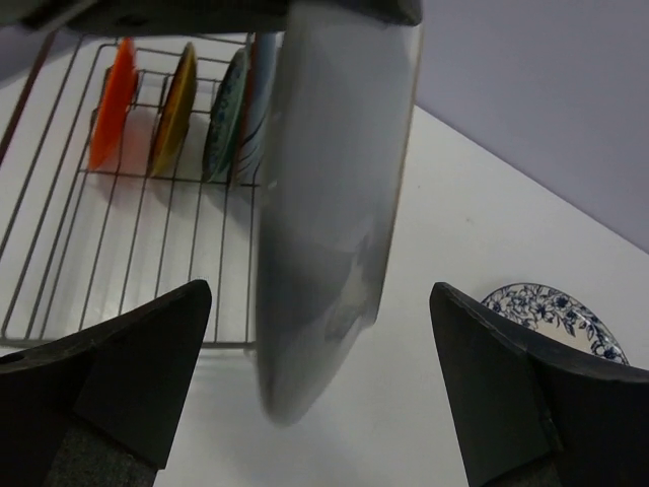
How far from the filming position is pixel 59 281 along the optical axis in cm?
39.6

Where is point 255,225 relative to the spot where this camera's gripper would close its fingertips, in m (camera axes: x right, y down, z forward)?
(-0.088, -0.037, 0.327)

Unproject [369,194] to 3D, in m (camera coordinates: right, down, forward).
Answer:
(0.011, -0.014, 0.120)

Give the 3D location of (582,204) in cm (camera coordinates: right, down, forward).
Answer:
(38.6, -5.6, 61.2)

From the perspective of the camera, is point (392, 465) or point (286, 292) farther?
point (392, 465)

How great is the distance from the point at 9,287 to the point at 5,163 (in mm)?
154

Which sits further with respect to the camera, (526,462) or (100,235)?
(100,235)

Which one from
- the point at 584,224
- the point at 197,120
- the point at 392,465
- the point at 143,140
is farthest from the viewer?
the point at 584,224

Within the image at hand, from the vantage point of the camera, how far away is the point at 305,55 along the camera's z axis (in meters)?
0.091

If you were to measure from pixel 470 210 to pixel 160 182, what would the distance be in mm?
411

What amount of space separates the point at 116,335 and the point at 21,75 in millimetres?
594

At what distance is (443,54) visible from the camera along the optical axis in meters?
0.574

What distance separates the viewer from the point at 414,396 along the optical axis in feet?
1.380

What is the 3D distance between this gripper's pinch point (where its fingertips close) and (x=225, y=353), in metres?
0.287

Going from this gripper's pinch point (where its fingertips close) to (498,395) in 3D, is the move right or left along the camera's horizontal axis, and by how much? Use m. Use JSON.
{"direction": "right", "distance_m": 0.042}

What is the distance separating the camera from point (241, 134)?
1.247 feet

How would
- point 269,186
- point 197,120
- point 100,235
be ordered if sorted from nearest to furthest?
1. point 269,186
2. point 100,235
3. point 197,120

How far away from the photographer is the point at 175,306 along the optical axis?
0.118m

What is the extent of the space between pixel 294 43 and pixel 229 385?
36.2 cm

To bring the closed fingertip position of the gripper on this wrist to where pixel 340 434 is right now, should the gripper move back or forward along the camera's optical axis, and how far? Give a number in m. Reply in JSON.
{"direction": "forward", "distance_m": 0.238}

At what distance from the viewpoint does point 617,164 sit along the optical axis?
544 millimetres

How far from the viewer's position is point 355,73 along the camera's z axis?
0.103 metres

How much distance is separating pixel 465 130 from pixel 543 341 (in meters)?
0.606

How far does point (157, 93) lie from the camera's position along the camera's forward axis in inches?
21.18

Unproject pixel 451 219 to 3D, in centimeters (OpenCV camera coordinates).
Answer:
(16.3, -2.9, 54.8)

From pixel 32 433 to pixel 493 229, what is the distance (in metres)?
0.564
